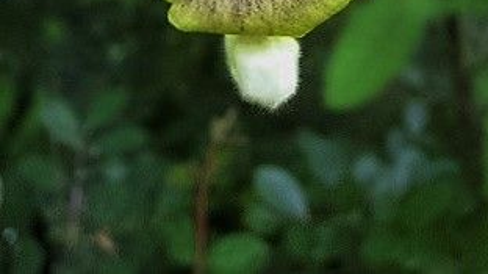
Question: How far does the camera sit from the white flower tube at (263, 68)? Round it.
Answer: 0.30 m

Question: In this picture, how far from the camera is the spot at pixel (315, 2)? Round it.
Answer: 0.29 m

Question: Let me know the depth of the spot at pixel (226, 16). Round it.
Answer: 0.29 m

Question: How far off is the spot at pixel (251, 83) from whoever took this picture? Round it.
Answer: 0.30 m

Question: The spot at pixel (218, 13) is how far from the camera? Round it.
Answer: 0.29 m

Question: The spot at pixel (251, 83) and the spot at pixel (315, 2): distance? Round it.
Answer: 0.02 m

